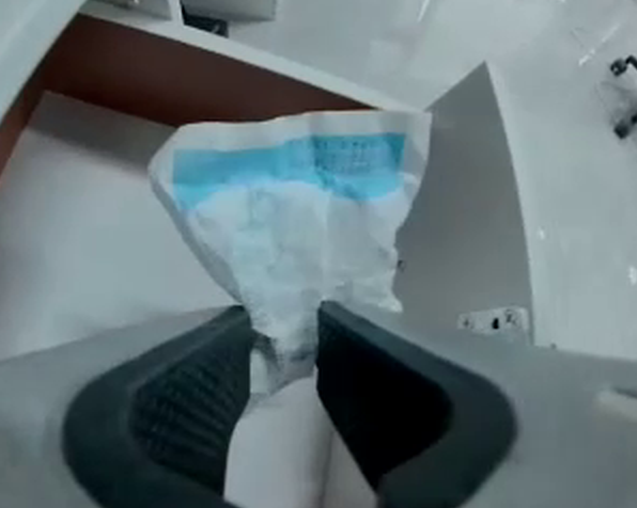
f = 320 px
(1) Of the drawer at column 71, row 233 and the point at column 272, row 30, which sits deeper in the scene? Tell me briefly.
Solution: Looks like the point at column 272, row 30.
(2) Estimate the camera's range to the point at column 456, row 97. Tell me briefly.
Solution: Depth: 17.2 cm.
(3) I need to know: is the point at column 30, row 199 nearer the camera than the point at column 484, row 73 is? (Y/N)
Solution: N
(4) Any idea how far the point at column 30, row 199 is from the drawer at column 71, row 233? Answer in a sentence.
Solution: I get 4.0 cm.
(5) please estimate depth for the point at column 343, row 146
Tell me briefly.
Solution: Depth: 11.2 cm.
(6) Could you estimate how far the point at column 255, row 99 is from the camera? Answer in a sentence.
Solution: That's 19.0 cm.
(7) How much distance separates the camera from the point at column 144, row 276? Tell me briefly.
Solution: About 20.8 cm.
